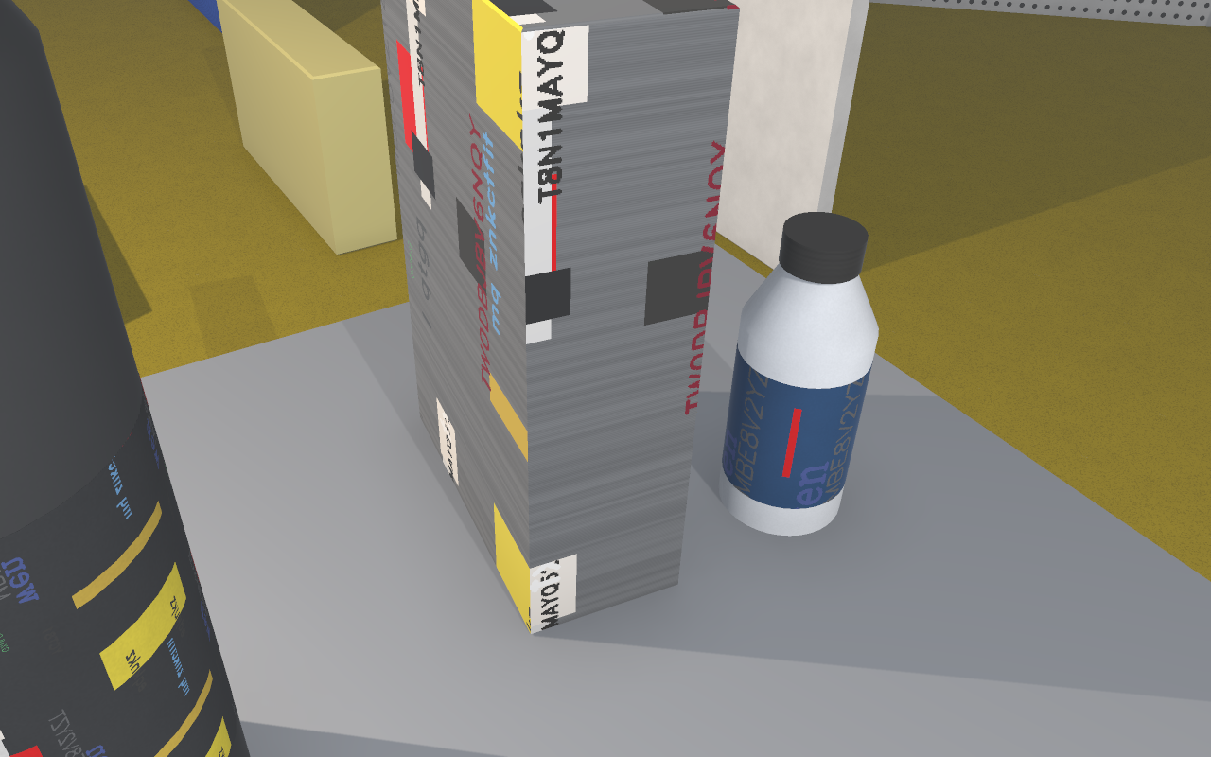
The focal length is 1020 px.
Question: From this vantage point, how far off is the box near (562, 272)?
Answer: ~287 mm

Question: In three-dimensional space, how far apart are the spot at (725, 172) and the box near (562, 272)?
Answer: ~1629 mm

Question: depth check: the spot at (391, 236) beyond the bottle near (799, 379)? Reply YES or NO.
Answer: YES

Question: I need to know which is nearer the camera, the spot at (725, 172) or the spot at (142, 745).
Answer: The spot at (142, 745)

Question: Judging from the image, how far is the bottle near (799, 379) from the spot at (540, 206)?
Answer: ~140 mm

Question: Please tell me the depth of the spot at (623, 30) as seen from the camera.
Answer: ~254 mm

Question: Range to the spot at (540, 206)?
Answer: ~272 mm

